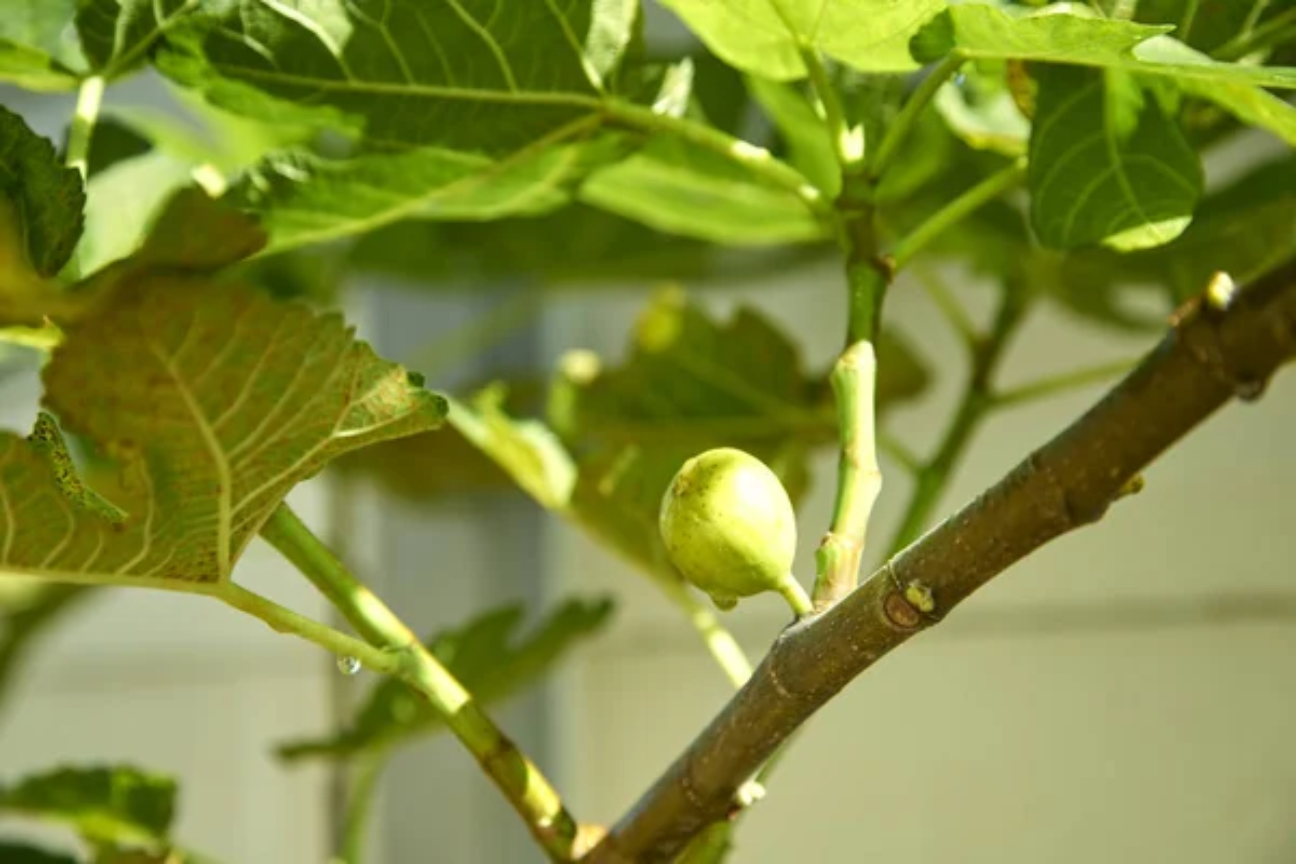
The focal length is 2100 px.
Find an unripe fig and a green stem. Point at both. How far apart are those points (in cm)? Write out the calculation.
Unripe fig: pixel (731, 528), depth ~ 37.3 cm
Green stem: pixel (849, 476), depth ~ 39.3 cm
Gap in the image plane ~ 2.5 cm
Depth gap = 39.3 - 37.3 = 2.0 cm
Distance = sqrt(gap in the image plane**2 + depth gap**2) = sqrt(2.5**2 + 2.0**2) = 3.2 cm
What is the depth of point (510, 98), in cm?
44.7
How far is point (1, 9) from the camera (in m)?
0.466
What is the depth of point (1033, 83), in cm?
42.8
